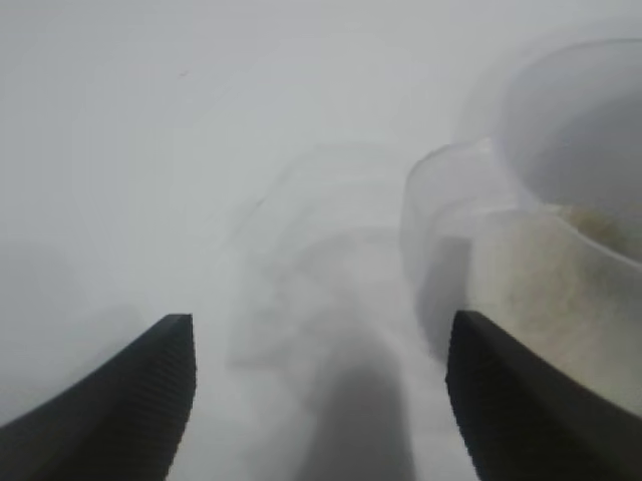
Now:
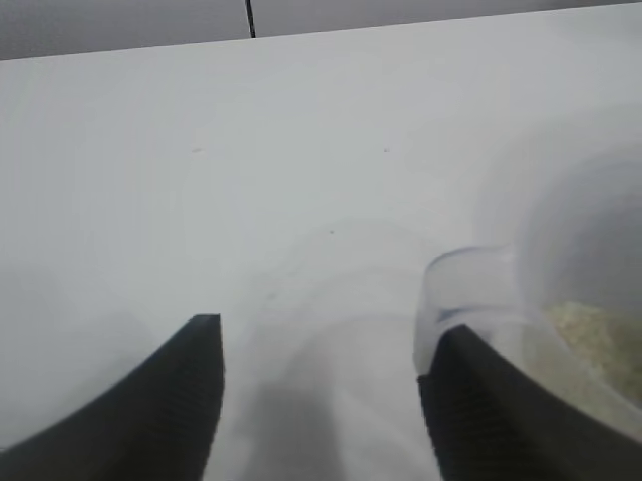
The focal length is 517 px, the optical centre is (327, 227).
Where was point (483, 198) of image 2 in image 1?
[462, 111]
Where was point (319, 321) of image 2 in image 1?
[302, 227]
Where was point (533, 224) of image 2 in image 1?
[510, 133]
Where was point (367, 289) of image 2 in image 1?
[348, 197]
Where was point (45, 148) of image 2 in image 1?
[26, 80]
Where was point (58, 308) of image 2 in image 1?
[47, 224]
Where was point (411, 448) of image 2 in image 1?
[390, 332]
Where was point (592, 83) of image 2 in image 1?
out of view
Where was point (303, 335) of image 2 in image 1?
[286, 240]
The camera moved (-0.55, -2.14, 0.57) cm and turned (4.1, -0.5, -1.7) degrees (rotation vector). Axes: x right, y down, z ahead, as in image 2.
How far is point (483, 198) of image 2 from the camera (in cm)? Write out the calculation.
Match in image 1: (462, 111)
Lens distortion: small
With the camera's turn undone = (462, 111) rotated by (-4.1, 0.5, 1.7) degrees = (468, 153)
Shift in y = 153 - 198 = -45 px
Pixels from centre = 153 - 227 = -74 px
Depth = (focal length · move down - pixels from centre · move ahead) / shift = (517 · (-2.14) - (-74) · 0.57) / (-45) = (-1106.38 - (-42.18)) / (-45) = -1064.2 / (-45) = 23.6 cm
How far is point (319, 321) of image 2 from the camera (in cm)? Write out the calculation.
Match in image 1: (302, 227)
Lens distortion: small
With the camera's turn undone = (302, 227) rotated by (-4.1, 0.5, 1.7) degrees = (306, 263)
Shift in y = 263 - 321 = -58 px
Pixels from centre = 263 - 227 = 36 px
Depth = (focal length · move down - pixels from centre · move ahead) / shift = (517 · (-2.14) - 36 · 0.57) / (-58) = (-1106.38 - 20.52) / (-58) = -1126.9 / (-58) = 19.4 cm
